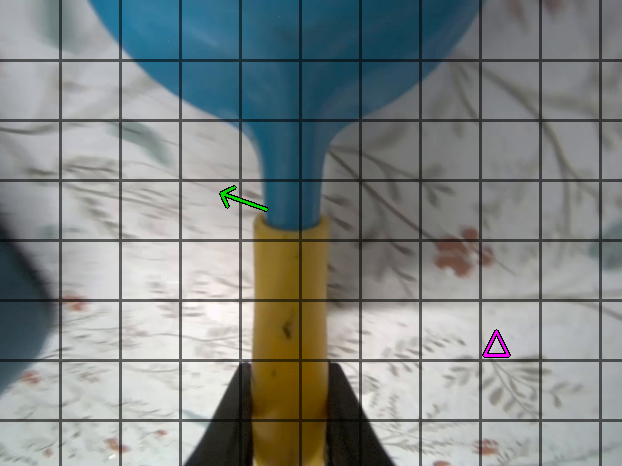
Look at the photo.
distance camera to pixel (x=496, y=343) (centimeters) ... 11.5
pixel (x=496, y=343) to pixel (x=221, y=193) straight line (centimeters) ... 12.7
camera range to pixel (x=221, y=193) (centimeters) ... 10.0
